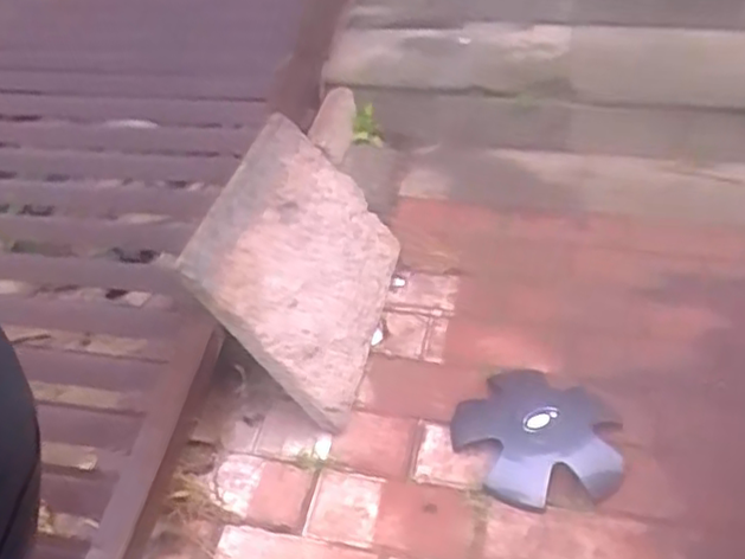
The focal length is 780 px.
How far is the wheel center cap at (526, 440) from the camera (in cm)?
97.7
